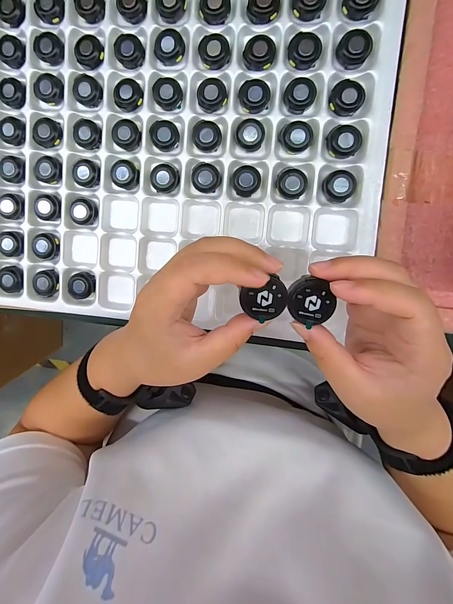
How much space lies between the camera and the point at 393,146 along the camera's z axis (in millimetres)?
252

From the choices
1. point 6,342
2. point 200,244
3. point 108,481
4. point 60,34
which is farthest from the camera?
point 6,342

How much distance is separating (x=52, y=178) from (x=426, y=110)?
0.380 meters

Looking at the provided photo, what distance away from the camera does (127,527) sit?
20.0 centimetres

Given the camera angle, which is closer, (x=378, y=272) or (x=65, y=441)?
(x=378, y=272)

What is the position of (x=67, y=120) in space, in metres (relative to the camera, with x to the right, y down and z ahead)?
(-0.171, -0.197, 0.259)

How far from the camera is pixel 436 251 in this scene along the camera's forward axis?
0.285 m

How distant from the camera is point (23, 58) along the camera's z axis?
24.3 centimetres

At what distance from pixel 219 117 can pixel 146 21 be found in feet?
0.395

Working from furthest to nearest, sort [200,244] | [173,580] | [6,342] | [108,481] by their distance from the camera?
[6,342], [108,481], [173,580], [200,244]

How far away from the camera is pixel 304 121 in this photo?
0.843 ft

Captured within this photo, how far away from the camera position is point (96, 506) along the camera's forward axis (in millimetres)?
198

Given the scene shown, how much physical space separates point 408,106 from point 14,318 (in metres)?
1.018

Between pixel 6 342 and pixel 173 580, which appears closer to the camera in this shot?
pixel 173 580

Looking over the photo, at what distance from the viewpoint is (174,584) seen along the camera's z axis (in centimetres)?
19.1

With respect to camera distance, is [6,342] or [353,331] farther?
[6,342]

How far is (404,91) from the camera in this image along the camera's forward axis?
0.239 metres

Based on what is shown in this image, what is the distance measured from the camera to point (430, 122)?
0.833ft

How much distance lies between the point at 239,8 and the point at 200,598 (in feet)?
1.446

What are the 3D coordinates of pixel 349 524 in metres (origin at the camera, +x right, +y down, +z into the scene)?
(0.078, 0.139, 0.229)

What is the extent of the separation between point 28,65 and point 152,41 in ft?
0.458

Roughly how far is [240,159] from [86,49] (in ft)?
0.641

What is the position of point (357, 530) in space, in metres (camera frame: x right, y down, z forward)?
(0.083, 0.142, 0.228)
